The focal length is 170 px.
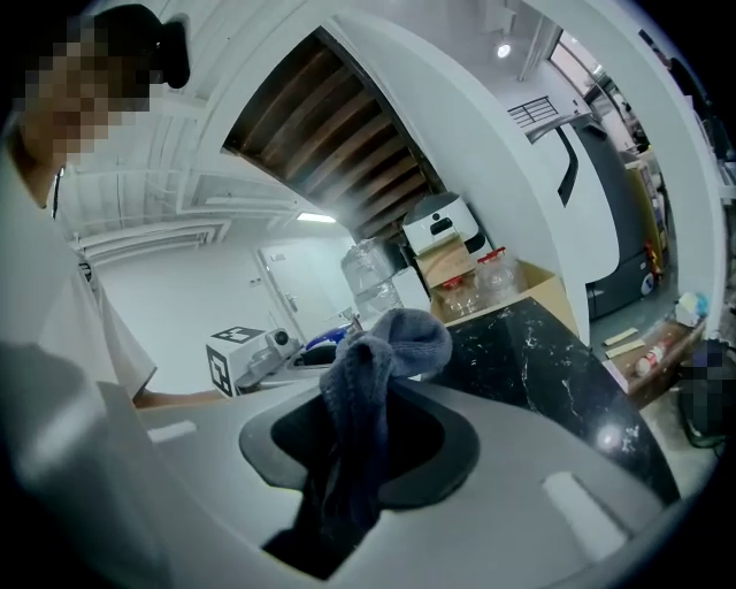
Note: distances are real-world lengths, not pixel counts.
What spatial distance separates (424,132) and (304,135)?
1102mm

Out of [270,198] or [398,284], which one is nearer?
[398,284]

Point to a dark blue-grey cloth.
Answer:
(366,379)

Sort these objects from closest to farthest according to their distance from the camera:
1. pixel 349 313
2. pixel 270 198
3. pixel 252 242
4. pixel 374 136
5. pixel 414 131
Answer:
pixel 349 313 < pixel 374 136 < pixel 414 131 < pixel 270 198 < pixel 252 242

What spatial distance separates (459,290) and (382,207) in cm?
162.9

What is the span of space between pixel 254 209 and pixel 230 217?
0.346 m

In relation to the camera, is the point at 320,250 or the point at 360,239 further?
the point at 320,250

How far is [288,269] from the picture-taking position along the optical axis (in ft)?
9.337

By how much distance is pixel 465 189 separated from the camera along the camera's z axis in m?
1.160

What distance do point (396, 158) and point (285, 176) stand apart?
3.922 feet

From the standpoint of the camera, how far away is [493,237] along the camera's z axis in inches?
42.26

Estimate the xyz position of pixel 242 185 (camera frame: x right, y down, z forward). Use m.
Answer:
(-1.513, -1.278, 1.689)

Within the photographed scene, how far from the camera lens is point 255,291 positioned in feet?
7.447

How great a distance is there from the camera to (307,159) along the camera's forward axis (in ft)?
4.690

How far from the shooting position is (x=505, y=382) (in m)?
0.197

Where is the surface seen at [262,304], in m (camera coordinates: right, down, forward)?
(-1.472, 0.213, 2.291)

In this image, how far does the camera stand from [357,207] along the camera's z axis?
206.3cm

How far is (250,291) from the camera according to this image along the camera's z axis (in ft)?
7.206
